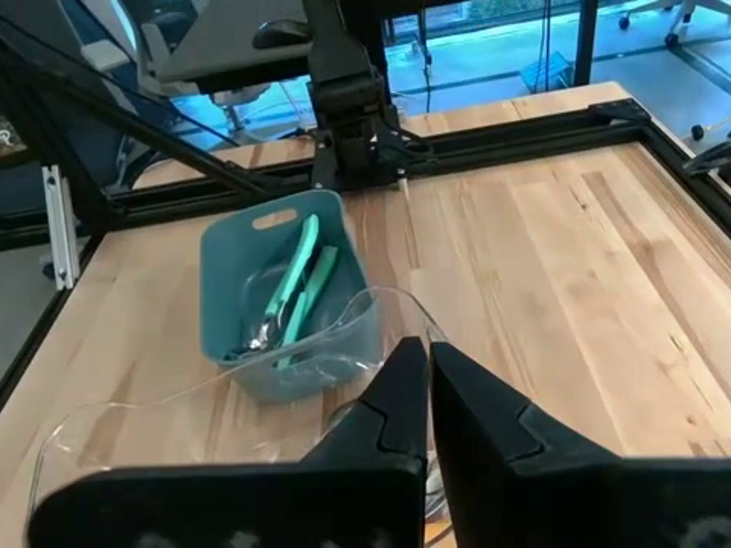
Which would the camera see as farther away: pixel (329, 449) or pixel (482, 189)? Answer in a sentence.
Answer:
My answer is pixel (482, 189).
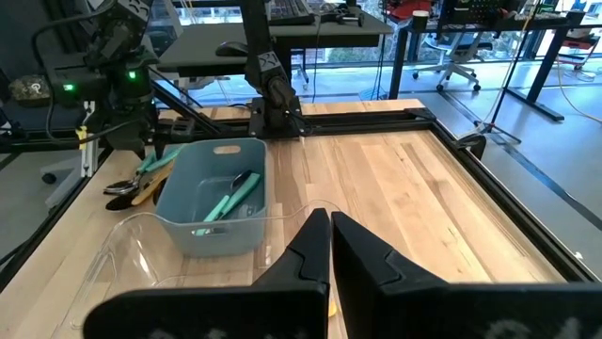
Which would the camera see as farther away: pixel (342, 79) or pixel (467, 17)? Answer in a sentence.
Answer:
My answer is pixel (342, 79).
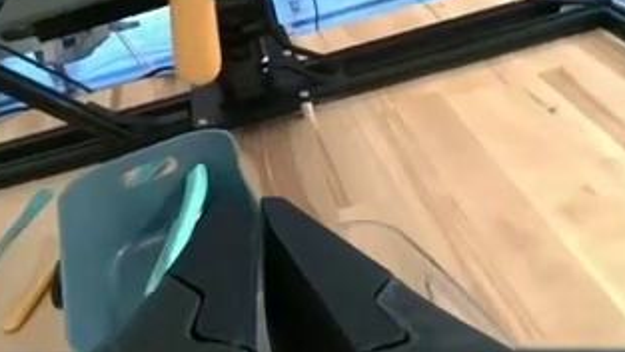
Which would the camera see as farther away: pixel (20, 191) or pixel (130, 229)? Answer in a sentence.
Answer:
My answer is pixel (20, 191).
